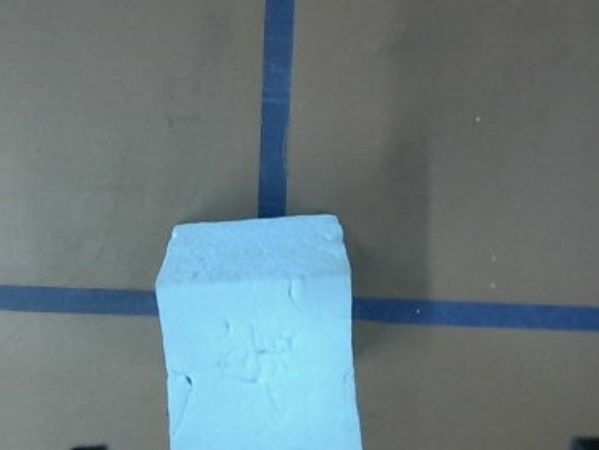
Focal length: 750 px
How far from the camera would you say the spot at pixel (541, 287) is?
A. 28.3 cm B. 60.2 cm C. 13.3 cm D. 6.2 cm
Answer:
A
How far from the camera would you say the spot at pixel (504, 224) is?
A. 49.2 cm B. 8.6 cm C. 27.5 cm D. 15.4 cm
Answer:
C
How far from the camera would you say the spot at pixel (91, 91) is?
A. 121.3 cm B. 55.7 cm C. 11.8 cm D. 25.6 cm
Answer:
D
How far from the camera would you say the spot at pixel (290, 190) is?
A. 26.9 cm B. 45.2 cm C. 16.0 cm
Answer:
A
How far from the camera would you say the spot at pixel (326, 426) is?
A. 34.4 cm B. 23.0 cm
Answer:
B
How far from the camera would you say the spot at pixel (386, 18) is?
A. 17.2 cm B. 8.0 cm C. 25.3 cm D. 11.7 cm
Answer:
C
